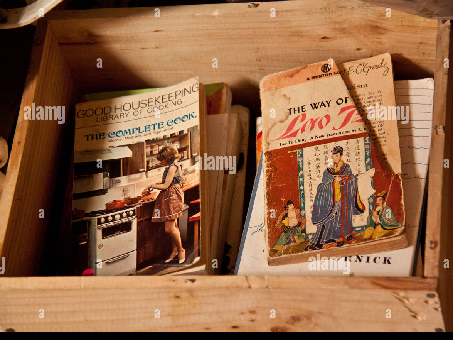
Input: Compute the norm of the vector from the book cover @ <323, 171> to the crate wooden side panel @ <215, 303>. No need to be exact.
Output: 0.15 m.
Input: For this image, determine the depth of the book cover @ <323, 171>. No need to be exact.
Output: 0.45 m.
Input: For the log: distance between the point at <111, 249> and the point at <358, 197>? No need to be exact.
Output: 0.22 m.
